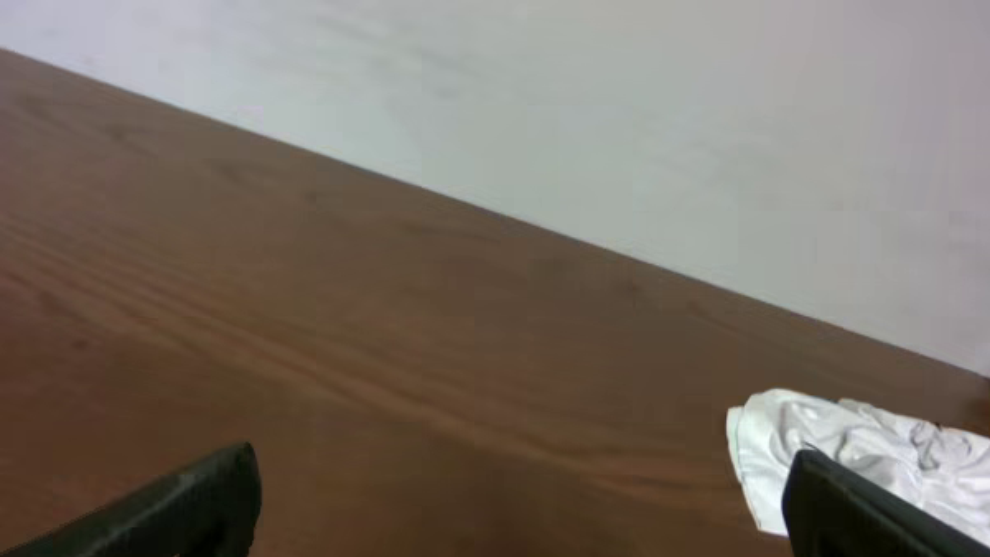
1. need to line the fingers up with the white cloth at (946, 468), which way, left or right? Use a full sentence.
Compared with the jaws, the white cloth is off to the right.
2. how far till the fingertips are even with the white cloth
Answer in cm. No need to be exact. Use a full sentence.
Counting only the direction the gripper points, the white cloth is ahead of the jaw tips by 22 cm.
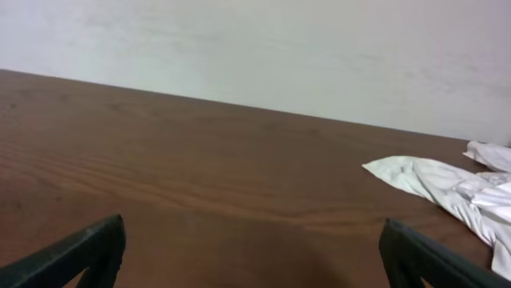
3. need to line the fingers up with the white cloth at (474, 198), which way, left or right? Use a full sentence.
Compared with the jaws, the white cloth at (474, 198) is off to the right.
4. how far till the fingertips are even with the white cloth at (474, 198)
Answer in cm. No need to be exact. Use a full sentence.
Counting only the direction the gripper points, the white cloth at (474, 198) is ahead of the jaw tips by 23 cm.
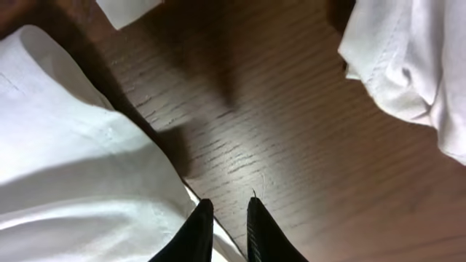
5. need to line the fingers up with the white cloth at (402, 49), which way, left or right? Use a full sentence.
Compared with the jaws, the white cloth at (402, 49) is off to the right.
